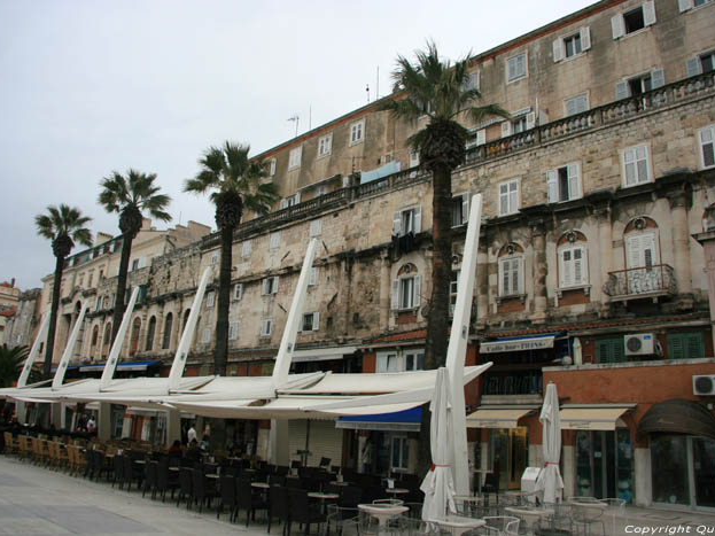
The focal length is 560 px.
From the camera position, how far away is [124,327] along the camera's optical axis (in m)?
25.0

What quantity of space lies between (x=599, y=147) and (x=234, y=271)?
22.5 metres

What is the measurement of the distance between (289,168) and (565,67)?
19.2 meters

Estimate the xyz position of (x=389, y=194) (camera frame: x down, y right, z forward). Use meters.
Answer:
(-3.51, 1.53, 26.90)

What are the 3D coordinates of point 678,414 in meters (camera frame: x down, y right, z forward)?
(3.82, 8.36, 14.65)

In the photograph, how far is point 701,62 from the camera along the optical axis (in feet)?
67.9

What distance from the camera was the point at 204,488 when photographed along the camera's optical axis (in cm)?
1305

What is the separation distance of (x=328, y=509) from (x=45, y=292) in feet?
194

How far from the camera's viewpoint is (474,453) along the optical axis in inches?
782

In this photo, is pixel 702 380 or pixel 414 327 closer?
pixel 702 380

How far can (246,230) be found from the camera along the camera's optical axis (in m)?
35.2

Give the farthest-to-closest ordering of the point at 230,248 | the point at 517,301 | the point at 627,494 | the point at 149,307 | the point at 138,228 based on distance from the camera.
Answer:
1. the point at 149,307
2. the point at 138,228
3. the point at 230,248
4. the point at 517,301
5. the point at 627,494

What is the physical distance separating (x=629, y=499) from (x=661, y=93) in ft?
42.8

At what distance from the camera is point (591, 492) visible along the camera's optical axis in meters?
16.6

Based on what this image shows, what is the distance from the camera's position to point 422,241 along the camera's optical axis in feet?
80.1

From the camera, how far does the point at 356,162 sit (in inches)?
1299

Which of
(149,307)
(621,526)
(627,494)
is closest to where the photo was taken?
(621,526)

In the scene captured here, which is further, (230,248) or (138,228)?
(138,228)

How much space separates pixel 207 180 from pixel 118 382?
31.8 feet

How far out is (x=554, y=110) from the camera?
24.5m

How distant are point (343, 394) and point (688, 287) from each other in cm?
1076

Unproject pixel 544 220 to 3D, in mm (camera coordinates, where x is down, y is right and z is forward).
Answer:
(-1718, 6829, 20557)
